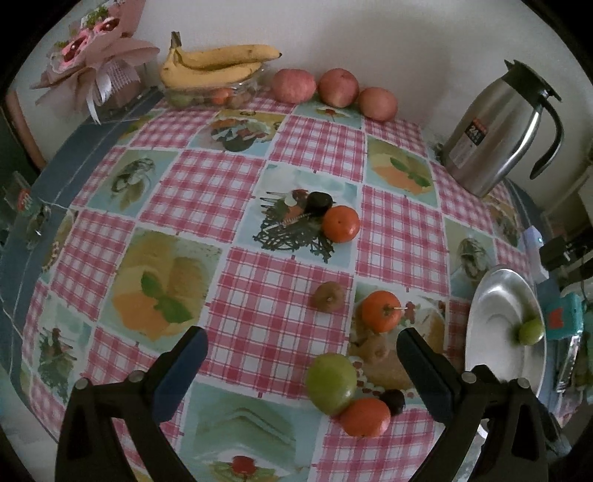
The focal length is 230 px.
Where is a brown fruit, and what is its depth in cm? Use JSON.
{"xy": [328, 296], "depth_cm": 18.3}
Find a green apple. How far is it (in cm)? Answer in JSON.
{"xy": [331, 383], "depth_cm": 14.8}
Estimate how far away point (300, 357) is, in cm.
18.1
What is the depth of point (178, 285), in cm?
19.2
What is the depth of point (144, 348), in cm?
16.2
